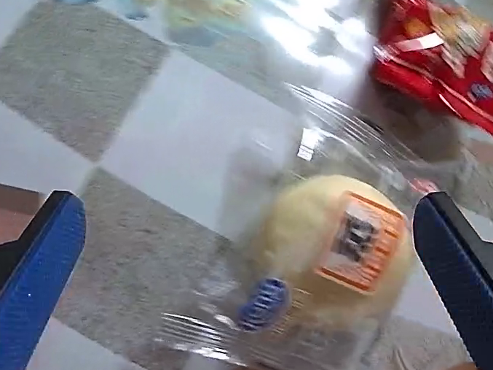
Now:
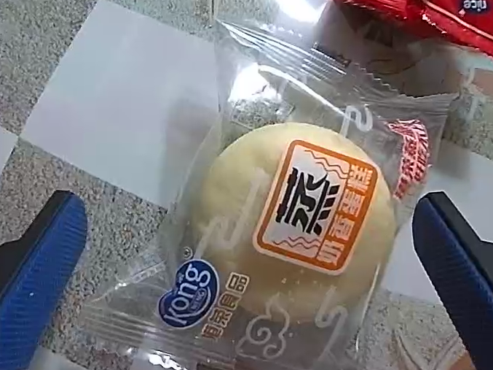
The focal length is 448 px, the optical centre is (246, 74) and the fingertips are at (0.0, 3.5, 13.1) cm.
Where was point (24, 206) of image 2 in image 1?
[99, 227]
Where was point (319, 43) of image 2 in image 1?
[355, 110]
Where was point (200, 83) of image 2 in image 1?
[259, 135]
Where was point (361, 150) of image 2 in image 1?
[392, 202]
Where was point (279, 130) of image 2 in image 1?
[332, 182]
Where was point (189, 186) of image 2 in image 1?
[251, 221]
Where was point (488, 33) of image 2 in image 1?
[488, 115]
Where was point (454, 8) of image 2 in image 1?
[466, 94]
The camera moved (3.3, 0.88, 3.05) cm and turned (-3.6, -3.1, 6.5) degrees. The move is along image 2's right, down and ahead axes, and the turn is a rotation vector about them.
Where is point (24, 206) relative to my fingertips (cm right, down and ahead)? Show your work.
Same point in image 1: (99, 227)
Lens distortion: too large to triangulate
Depth by eye ~ 13.1 cm
Right of the camera ~ -7.3 cm
Down from the camera ~ 4.4 cm
Offset = (right, down, depth) - fingertips = (-7.3, 4.4, 13.1) - (0.0, 3.5, 13.1) = (-7.3, 0.9, 0.0) cm
If I closed now, would that point be between the fingertips? no
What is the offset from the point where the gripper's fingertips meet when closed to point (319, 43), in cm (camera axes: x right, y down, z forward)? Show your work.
Same point in image 1: (355, 110)
Lens distortion: small
With the camera's turn undone = (355, 110) rotated by (3.6, 3.1, -6.5) degrees = (383, 68)
Parallax in x = 383 - 319 = 64 px
Pixels from centre = 383 - 246 = 137 px
Depth = (focal length * move right - pixels from centre * move ahead) / parallax = (448 * 3.3 - 137 * 3.05) / 64 = (1478.4 - 417.85) / 64 = 1060.55 / 64 = 16.6 cm
Right of the camera = (x - centre x) * depth / focal length = (319 - 246) * 16.6 / 448 = 2.7 cm
Down from the camera = (y - centre y) * depth / focal length = (43 - 74) * 16.6 / 448 = -1.1 cm
Offset = (right, down, depth) - fingertips = (2.7, -1.1, 16.6) - (0.0, 3.5, 13.1) = (2.7, -4.6, 3.5) cm
If I closed now, would that point be between the fingertips? no
